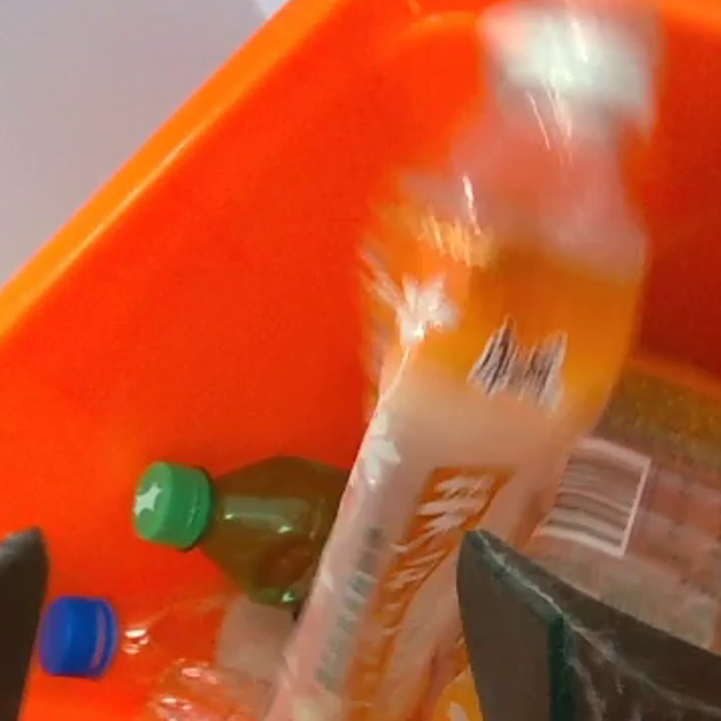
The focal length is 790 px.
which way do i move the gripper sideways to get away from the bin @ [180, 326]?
right
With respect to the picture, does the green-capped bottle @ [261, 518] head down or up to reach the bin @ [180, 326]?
up
